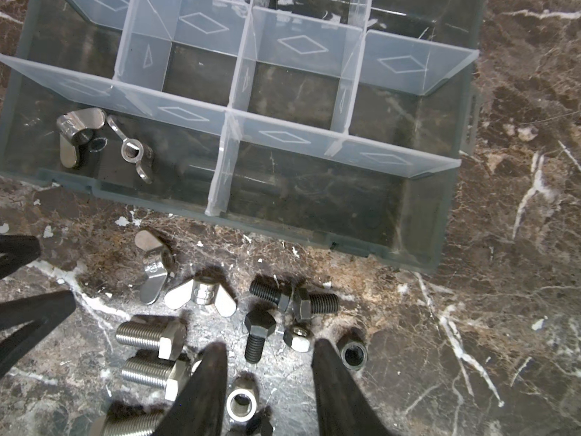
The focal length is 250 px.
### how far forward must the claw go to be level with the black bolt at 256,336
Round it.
3 in.

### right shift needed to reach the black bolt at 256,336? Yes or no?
No.

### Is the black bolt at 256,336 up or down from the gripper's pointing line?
Down.

